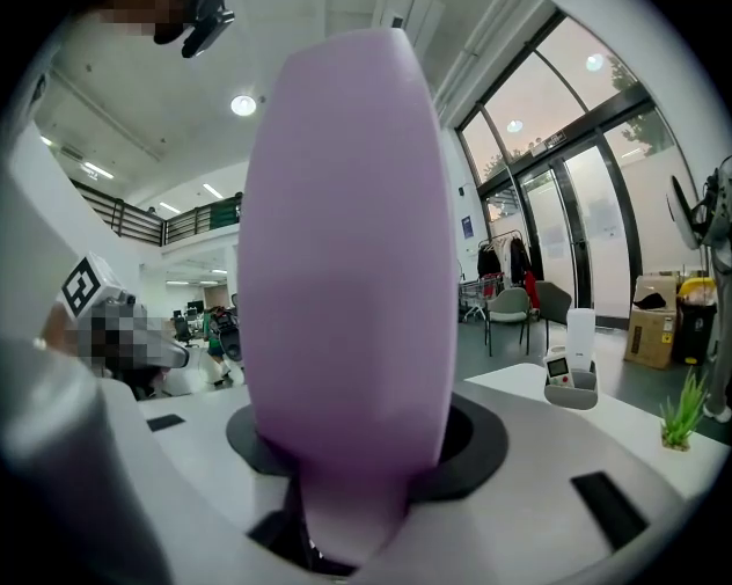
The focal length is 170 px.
(1) Depth to the spot at (218, 206), please.
Solution: 3.39 meters.
(2) Determine the distance from the spot at (206, 246) to the spot at (465, 138).
Solution: 6.61 meters.
(3) The spot at (498, 364) closer than the spot at (492, 185)? Write 1 for yes and 0 for no.
Solution: 1
(4) the spot at (465, 138) or the spot at (458, 372) nearer to camera
Solution: The spot at (458, 372).
(5) Distance of the spot at (500, 352) from the lens?
Solution: 1.65 meters.
(6) Say the depth of the spot at (206, 246).
Solution: 3.27 meters.
